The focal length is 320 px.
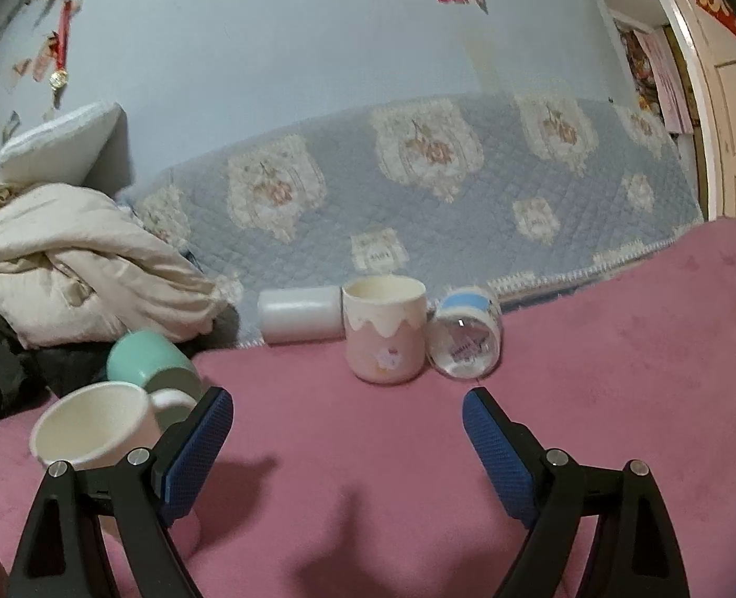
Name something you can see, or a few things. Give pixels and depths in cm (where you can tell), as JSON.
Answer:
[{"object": "grey quilted floral cover", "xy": [427, 200], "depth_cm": 52.6}, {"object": "blue band", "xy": [466, 301]}, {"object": "pink cup", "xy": [383, 336], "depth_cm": 29.2}, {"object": "white cup", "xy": [299, 313], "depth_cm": 40.9}]

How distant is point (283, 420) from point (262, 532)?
0.121m

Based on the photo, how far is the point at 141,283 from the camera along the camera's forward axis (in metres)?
0.363

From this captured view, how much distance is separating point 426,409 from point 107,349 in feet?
1.324

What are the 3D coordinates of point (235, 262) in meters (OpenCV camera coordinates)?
(-0.247, -0.069, 0.563)

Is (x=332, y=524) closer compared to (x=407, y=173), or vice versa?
(x=332, y=524)

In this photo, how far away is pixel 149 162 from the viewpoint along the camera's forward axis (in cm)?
61.3

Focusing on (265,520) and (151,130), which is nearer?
(265,520)

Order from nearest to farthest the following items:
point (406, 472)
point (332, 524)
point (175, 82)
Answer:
1. point (332, 524)
2. point (406, 472)
3. point (175, 82)

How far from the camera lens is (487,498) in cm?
16.8

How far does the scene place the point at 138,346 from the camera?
250 mm

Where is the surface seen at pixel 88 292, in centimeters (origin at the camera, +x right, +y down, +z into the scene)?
(-39.5, -1.1, 32.9)

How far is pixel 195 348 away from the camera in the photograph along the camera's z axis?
1.458 feet

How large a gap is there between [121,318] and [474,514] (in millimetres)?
450

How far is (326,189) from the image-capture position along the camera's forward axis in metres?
0.541

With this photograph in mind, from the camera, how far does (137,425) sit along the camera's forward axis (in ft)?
0.373

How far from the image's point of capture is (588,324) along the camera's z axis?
324 mm

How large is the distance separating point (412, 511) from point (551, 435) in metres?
0.120
